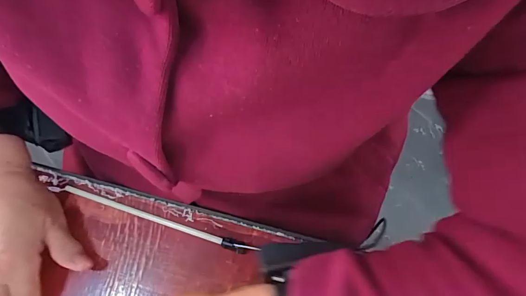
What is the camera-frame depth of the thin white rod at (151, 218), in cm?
33.5
